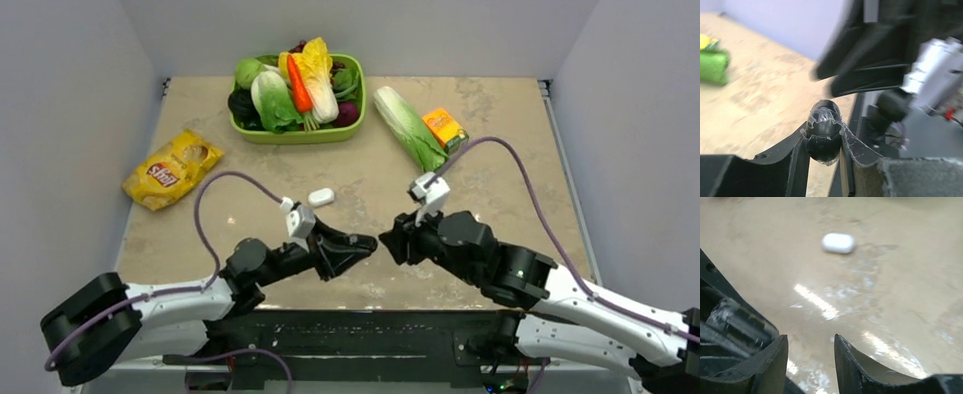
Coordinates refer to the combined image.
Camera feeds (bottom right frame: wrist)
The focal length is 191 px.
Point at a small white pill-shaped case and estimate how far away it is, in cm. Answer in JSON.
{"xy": [837, 242], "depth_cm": 38.7}
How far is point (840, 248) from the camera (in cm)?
38.8
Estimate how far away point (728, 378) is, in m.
0.065
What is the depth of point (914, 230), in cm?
38.0
